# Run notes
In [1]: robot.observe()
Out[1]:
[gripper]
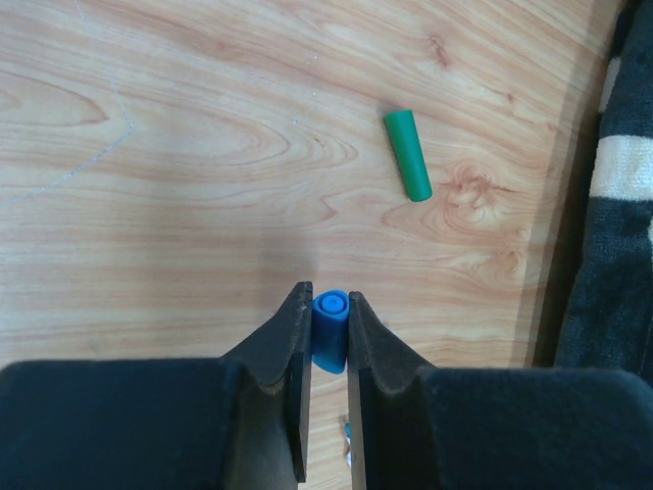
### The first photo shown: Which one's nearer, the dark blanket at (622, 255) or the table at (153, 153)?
The table

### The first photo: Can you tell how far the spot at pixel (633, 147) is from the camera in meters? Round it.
Roughly 0.22 meters

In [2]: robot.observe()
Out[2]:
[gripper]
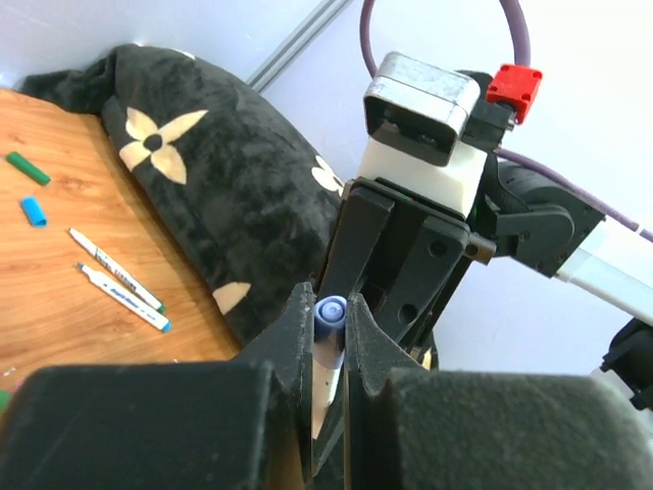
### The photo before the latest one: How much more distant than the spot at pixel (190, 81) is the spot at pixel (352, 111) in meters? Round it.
Roughly 0.03 meters

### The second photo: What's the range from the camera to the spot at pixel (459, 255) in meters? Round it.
Roughly 0.17 meters

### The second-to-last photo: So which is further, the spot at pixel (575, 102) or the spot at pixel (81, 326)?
The spot at pixel (575, 102)

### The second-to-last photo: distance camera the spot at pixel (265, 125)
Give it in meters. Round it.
Roughly 0.15 meters

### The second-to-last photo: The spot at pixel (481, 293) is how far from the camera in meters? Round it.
Roughly 0.23 meters

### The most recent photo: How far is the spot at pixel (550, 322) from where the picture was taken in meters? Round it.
Roughly 0.71 meters

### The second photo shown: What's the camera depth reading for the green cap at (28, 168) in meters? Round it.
Roughly 0.42 meters

